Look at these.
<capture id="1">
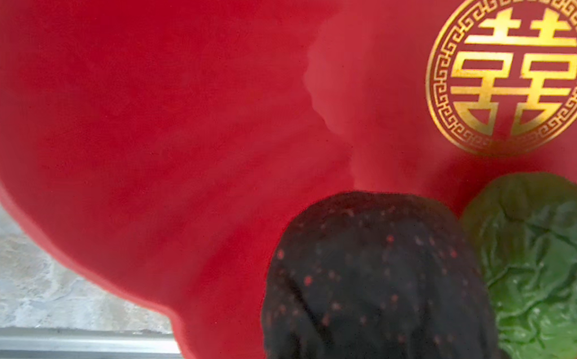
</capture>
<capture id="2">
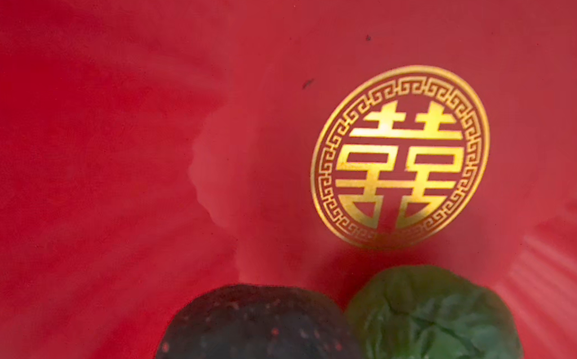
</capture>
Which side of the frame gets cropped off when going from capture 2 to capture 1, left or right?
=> right
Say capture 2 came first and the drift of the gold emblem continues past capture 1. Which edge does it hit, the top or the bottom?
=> the top
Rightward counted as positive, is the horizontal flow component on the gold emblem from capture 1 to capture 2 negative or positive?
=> negative
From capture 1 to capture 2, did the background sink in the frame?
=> yes
